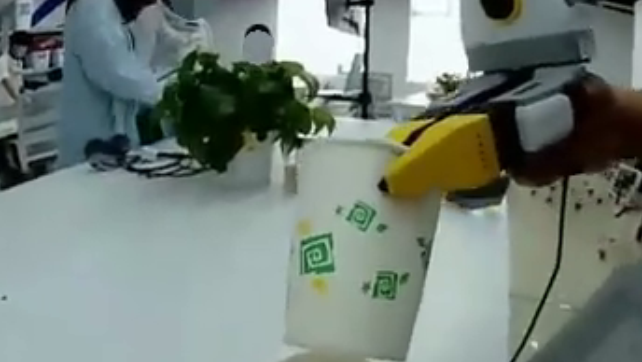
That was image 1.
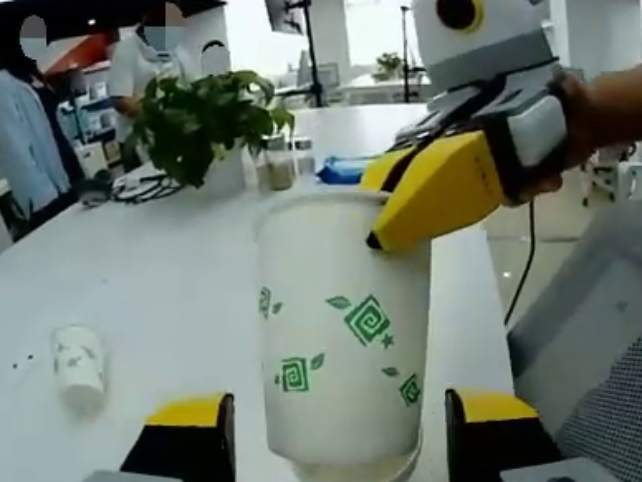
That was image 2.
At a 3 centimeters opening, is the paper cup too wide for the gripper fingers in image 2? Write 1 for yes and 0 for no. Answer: 1
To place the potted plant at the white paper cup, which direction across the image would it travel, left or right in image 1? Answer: right
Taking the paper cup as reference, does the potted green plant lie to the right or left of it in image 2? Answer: left
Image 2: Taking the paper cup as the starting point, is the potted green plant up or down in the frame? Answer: up
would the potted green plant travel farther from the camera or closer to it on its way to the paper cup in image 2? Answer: closer
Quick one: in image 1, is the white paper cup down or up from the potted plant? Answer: down
